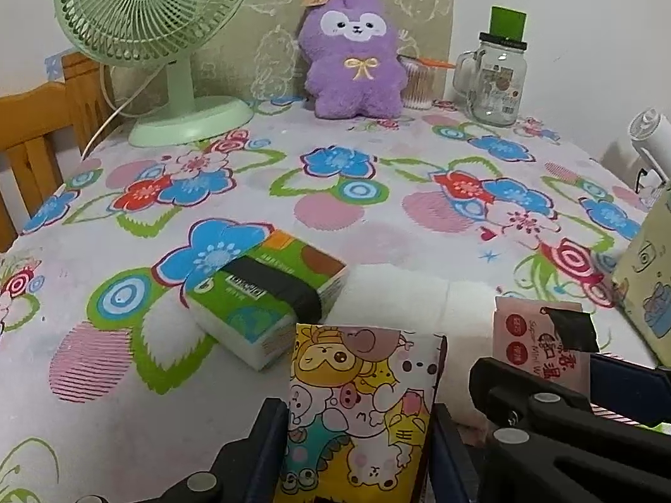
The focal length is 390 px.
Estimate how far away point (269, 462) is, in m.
0.09
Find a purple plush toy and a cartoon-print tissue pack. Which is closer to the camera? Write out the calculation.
Purple plush toy: pixel (351, 57), depth ≈ 42.7 cm
Cartoon-print tissue pack: pixel (358, 436), depth ≈ 10.5 cm
Comparison: 10.5 < 42.7
Answer: cartoon-print tissue pack
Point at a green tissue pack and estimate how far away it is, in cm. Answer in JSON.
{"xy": [266, 304], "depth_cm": 18.2}
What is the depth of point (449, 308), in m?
0.18
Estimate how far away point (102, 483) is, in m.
0.13
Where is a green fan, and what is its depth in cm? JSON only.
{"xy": [159, 13], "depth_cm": 26.6}
